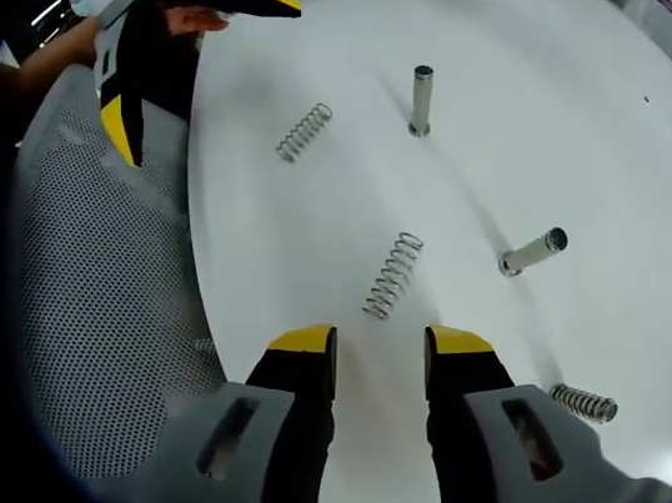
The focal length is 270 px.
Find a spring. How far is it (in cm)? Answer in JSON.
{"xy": [395, 273], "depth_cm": 15.3}
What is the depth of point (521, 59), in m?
0.223
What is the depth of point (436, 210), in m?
0.165
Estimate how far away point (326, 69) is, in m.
0.230
